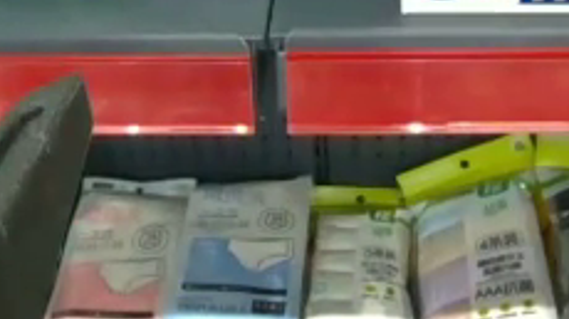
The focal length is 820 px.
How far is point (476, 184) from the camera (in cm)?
80.1
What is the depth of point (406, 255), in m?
0.78
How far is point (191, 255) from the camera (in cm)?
75.8
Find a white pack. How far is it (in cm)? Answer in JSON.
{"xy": [362, 307], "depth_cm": 71.7}
